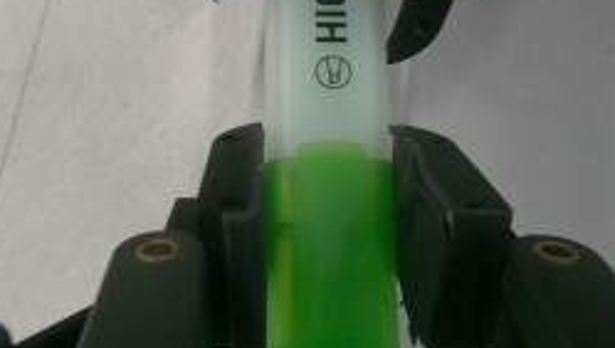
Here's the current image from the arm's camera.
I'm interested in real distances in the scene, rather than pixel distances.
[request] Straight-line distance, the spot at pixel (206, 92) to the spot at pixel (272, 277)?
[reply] Approx. 73 millimetres.
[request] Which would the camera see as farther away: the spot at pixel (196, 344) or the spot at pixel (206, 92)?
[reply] The spot at pixel (206, 92).
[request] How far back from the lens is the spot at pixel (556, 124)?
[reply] Approx. 141 millimetres.
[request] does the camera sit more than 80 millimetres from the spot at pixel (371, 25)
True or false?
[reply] True.
